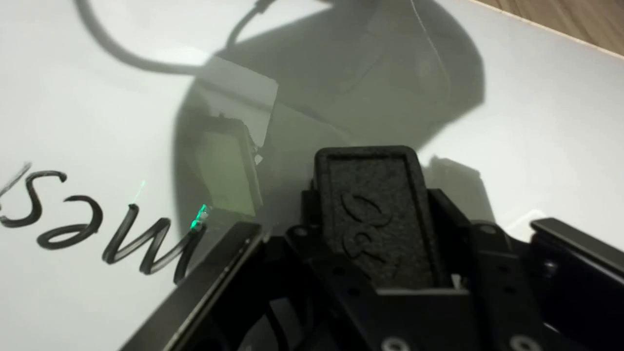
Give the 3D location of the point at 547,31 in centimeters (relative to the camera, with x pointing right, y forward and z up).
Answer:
(30.7, 46.6, 18.7)

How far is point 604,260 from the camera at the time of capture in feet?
0.35

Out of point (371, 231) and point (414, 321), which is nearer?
point (414, 321)

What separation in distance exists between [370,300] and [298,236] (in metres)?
0.04

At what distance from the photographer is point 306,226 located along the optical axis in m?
0.13

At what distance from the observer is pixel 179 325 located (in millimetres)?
82

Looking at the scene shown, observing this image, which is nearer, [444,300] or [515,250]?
[444,300]

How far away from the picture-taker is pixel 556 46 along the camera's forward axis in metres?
0.45

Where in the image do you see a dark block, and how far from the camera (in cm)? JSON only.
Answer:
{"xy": [373, 192], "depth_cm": 16.2}

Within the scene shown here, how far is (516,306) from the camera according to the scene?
0.08 metres

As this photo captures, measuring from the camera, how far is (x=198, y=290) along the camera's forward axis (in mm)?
93

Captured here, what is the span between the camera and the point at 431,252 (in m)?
0.14

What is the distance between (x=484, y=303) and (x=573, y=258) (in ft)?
0.16

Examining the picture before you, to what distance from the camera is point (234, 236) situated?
117mm

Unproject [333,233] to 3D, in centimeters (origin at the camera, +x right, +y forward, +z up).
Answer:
(0.9, 14.7, -2.4)

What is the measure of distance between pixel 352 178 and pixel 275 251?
0.06 m

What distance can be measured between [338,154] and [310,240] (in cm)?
6.5

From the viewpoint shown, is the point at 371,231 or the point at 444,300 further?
the point at 371,231
